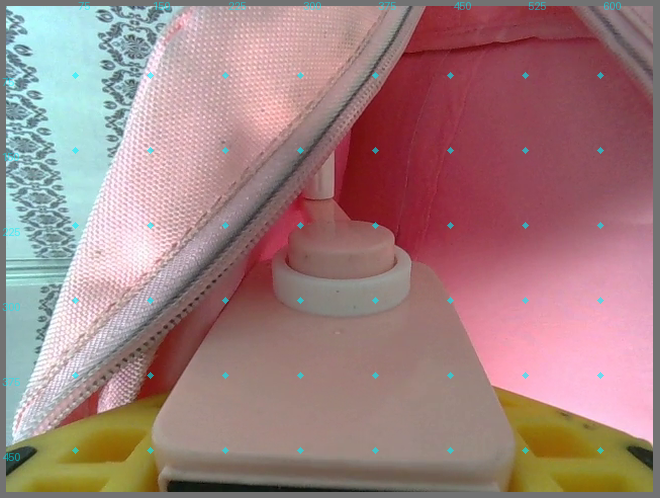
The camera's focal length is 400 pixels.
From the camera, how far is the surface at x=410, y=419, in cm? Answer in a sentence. The picture puts the surface at x=410, y=419 at a depth of 6.1 cm.
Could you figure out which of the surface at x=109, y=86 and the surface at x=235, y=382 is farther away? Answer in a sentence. Of the surface at x=109, y=86 and the surface at x=235, y=382, the more remote from the camera is the surface at x=109, y=86.
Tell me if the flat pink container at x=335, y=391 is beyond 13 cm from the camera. No
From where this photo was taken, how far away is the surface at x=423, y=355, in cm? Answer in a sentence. Seen from the camera, the surface at x=423, y=355 lies at a depth of 7.6 cm.
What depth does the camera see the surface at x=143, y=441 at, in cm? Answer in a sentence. The surface at x=143, y=441 appears at a camera distance of 6.4 cm.
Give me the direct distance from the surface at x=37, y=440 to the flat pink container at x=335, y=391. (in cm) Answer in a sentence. Between the surface at x=37, y=440 and the flat pink container at x=335, y=391, the distance is 5.1 cm.
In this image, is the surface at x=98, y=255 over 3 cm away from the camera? Yes
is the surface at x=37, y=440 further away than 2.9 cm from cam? Yes
